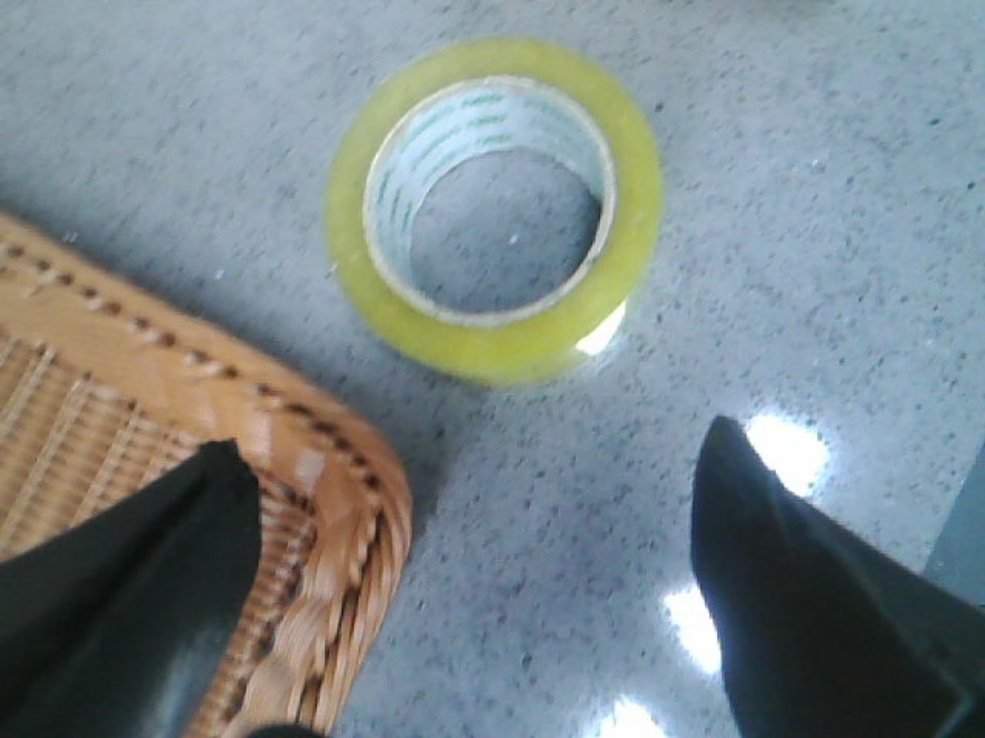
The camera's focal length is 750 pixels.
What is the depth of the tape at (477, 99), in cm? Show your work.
Actual size: about 11.2 cm
Opposite edges: (418, 360), (568, 51)
Apparent size = sqrt((568 - 418)^2 + (360 - 51)^2) = 343 px
Distance from the camera = focal length * actual size / apparent size = 750 * 11.2 / 343 = 24.5 cm
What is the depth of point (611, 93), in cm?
24.2
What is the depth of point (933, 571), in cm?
24.6
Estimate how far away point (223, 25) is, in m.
0.328
